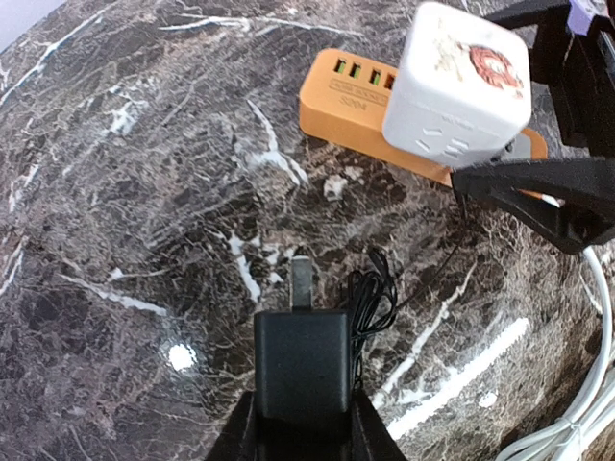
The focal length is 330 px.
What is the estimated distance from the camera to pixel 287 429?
76mm

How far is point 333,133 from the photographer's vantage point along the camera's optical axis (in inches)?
7.43

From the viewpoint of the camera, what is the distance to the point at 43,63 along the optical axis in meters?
0.227

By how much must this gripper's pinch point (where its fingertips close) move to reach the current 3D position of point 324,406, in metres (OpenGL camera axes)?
(0.004, 0.009, 0.015)

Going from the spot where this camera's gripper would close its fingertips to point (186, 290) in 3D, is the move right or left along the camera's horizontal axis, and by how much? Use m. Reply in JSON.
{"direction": "left", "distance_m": 0.067}

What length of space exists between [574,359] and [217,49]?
34.7 centimetres

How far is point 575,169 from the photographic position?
0.091 m

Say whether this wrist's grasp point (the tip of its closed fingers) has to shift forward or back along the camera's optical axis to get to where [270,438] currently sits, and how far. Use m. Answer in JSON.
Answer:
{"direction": "back", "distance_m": 0.017}

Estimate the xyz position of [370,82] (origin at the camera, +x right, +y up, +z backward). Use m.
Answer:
(0.042, 0.087, -0.176)

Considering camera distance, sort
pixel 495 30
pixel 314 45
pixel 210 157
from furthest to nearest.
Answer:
1. pixel 314 45
2. pixel 210 157
3. pixel 495 30

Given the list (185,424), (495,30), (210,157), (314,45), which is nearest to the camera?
(495,30)

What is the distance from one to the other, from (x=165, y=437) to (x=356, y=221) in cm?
17.3

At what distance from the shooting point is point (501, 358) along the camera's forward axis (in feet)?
0.547

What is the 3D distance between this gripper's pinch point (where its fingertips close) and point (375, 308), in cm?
8.8

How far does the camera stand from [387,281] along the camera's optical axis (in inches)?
6.99

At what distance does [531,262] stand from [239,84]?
232 millimetres

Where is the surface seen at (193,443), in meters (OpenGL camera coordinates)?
(-0.061, -0.123, -0.158)

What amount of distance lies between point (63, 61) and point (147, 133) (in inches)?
5.90

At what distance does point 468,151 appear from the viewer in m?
0.135

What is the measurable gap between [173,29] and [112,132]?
0.105 metres

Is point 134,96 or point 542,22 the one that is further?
point 134,96

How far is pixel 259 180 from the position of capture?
19.4 cm

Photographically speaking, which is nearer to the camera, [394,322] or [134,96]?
[394,322]

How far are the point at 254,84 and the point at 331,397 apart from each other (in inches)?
7.85

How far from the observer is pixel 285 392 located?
0.078 metres

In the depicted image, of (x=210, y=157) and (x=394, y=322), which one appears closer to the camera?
(x=394, y=322)

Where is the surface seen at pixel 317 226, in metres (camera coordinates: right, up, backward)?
(0.010, 0.003, -0.187)
